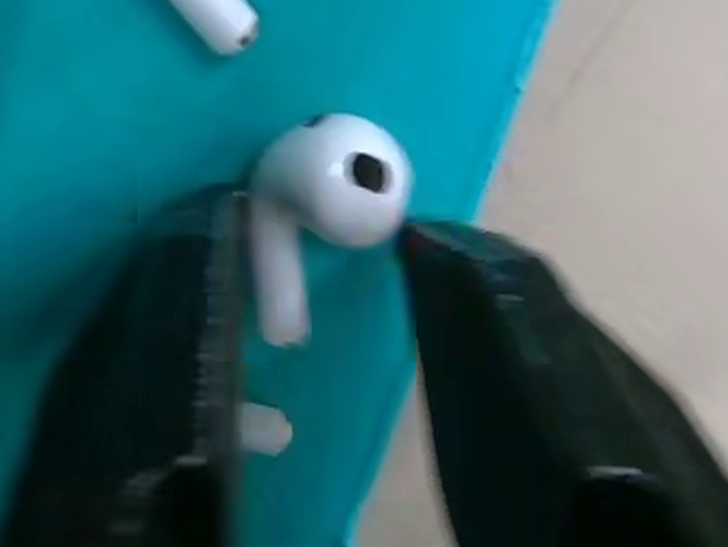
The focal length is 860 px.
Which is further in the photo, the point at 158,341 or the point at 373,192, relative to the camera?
the point at 373,192

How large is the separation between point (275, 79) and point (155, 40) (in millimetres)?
15

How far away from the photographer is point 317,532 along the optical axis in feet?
0.41

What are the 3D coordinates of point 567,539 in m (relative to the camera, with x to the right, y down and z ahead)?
(0.015, 0.020, 0.070)

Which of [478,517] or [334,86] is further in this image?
[334,86]

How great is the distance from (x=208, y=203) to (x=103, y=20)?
2.3 centimetres

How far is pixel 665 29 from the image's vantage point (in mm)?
124

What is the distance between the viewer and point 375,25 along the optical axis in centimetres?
10.4

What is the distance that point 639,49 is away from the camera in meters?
0.12

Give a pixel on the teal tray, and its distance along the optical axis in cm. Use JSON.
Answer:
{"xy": [18, 319], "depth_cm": 9.7}

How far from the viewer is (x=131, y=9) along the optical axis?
0.292 feet

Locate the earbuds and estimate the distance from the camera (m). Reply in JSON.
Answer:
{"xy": [323, 208], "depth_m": 0.095}

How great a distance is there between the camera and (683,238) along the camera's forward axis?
14.2 cm

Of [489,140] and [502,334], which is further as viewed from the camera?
[489,140]

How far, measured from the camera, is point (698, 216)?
141 mm

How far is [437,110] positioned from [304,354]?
3.6 centimetres

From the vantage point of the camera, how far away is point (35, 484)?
0.06 m

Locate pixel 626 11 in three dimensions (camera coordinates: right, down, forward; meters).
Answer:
(0.036, -0.036, 0.121)
